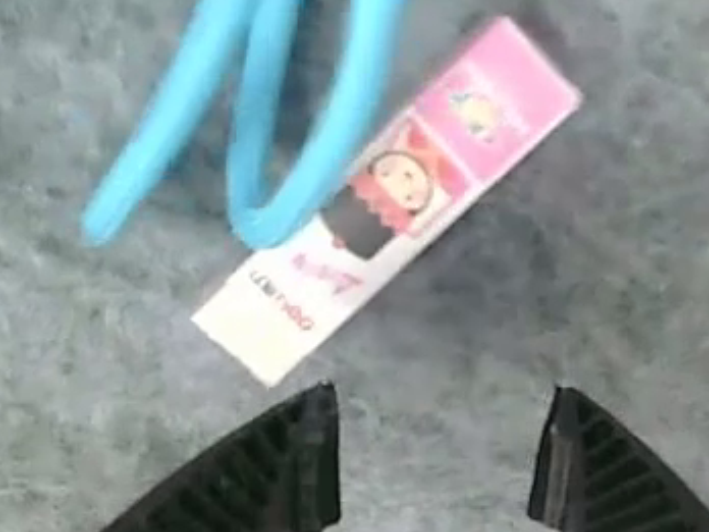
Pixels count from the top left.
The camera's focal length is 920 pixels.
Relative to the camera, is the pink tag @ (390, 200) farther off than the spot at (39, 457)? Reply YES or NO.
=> NO.
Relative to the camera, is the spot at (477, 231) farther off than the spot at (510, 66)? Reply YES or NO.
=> YES.
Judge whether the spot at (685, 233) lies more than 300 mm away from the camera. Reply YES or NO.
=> NO.
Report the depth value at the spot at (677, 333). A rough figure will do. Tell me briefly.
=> Maybe 142 mm.
